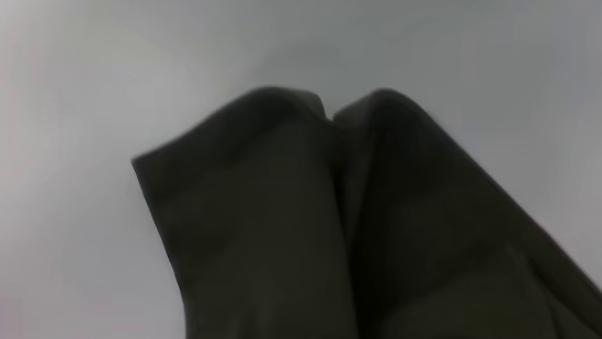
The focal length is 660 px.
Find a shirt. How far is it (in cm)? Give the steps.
Position in the image: (339, 260)
Edge pixels: (163, 245), (557, 245)
Size in the image = 557 - 163 = 394 px
Actual size ≈ 17.4 cm
Depth = focal length · actual size / size in the image = 660 · 17.4 / 394 = 29.1 cm
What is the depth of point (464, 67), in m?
0.311
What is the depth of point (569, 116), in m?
0.293
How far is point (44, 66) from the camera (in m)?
0.382
